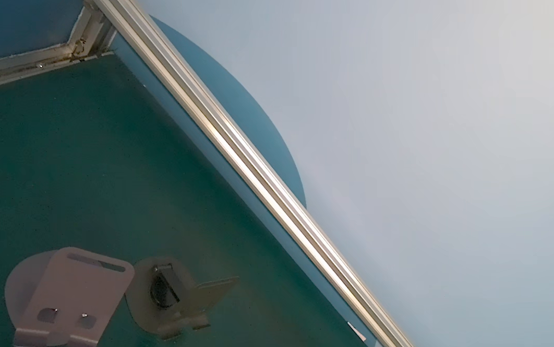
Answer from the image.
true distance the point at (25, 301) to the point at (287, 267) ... 13 in
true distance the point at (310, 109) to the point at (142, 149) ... 9 in
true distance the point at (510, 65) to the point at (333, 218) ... 11 in
